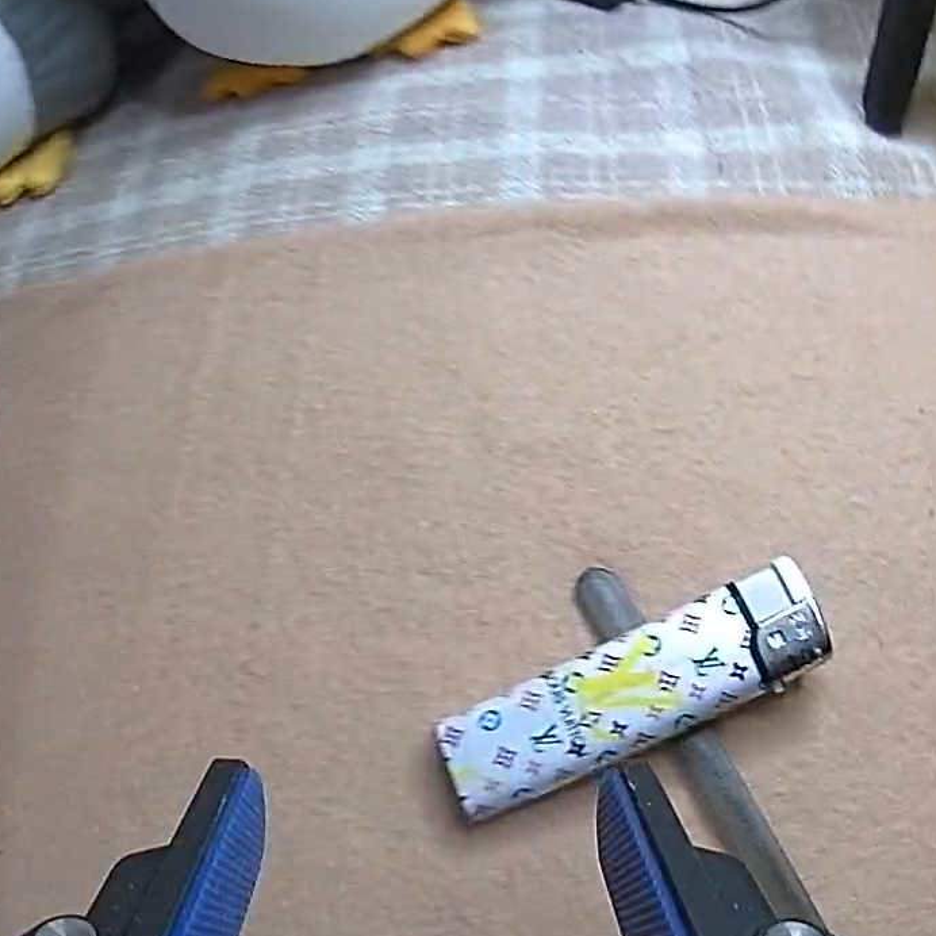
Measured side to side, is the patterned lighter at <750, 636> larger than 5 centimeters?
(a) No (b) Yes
a

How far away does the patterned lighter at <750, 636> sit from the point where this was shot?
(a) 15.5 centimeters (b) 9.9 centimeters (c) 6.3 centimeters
a

